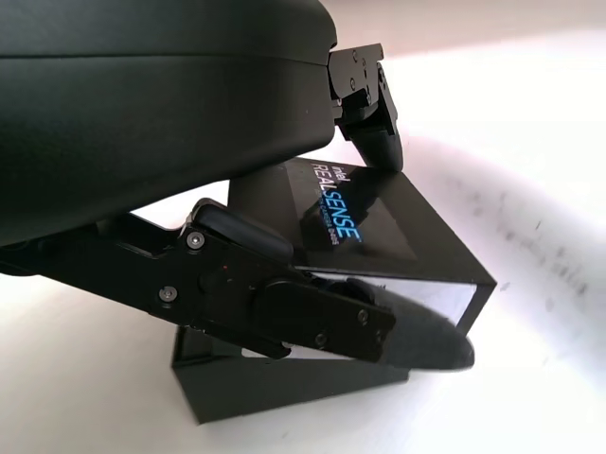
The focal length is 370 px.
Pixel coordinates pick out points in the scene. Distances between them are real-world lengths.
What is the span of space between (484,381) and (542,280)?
0.089 m

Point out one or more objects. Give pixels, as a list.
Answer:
- black box (379, 237)

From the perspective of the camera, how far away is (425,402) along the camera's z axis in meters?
0.164

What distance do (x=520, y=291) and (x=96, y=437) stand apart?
0.752ft

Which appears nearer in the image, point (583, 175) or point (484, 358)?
point (484, 358)

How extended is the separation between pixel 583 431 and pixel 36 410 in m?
0.235

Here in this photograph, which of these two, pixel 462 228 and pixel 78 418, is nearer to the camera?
pixel 78 418

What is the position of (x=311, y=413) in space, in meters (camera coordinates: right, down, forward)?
(0.004, 0.083, 0.162)

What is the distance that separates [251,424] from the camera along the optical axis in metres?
0.159

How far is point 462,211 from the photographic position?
0.290 m

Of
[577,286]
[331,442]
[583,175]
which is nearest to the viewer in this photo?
[331,442]

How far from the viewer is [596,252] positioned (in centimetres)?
24.0

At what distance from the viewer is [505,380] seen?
6.69 inches

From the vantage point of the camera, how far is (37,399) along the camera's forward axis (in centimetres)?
17.2

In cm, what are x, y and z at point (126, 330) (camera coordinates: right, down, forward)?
(-9.5, 5.8, 20.0)

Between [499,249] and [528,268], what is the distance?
22 mm

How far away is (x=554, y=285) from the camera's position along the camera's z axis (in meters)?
0.218

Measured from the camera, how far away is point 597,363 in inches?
6.87
